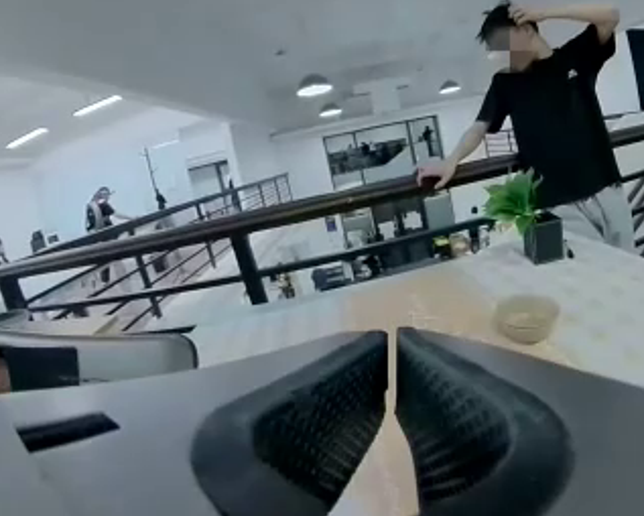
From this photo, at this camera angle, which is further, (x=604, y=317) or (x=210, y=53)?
(x=210, y=53)

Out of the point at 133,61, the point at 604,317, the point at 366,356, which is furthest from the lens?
the point at 133,61

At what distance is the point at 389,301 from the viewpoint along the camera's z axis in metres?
0.793

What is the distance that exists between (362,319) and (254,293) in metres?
0.585

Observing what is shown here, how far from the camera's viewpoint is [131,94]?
7.961 ft

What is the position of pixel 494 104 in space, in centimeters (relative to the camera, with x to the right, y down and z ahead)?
(64.7, -56.5, 93.6)

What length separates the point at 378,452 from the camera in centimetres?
40.8

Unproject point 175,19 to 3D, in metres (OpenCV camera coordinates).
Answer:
(-1.618, -2.250, 2.453)

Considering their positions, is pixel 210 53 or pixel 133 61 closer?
pixel 133 61

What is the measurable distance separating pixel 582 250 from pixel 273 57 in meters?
4.926

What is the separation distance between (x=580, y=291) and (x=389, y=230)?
6.743m

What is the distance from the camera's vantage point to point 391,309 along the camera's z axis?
753 mm

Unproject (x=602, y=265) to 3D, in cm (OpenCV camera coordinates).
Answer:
(66.9, 5.8, 57.0)

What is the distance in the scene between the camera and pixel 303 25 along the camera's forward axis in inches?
139.83

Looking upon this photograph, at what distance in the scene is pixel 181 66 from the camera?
2864 mm

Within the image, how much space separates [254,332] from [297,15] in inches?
163.80

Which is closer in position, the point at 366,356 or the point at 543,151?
the point at 366,356

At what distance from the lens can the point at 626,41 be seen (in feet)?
7.526

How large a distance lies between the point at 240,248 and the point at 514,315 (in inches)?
36.63

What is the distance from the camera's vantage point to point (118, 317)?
259.0 centimetres

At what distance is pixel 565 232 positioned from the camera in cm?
79.8

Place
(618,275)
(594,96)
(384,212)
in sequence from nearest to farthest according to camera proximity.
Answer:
1. (618,275)
2. (594,96)
3. (384,212)

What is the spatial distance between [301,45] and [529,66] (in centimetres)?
432.3
